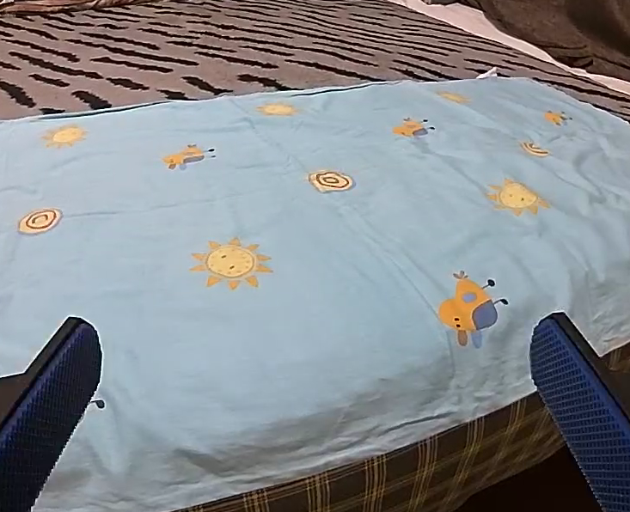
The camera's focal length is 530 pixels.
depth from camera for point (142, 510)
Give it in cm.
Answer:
~27.5 cm
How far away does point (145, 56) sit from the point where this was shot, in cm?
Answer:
~95.3 cm
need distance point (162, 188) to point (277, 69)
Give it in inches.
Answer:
~17.9 in
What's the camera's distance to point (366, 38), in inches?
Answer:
~45.7 in
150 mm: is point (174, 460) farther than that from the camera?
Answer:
Yes
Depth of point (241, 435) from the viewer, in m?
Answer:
~0.300 m
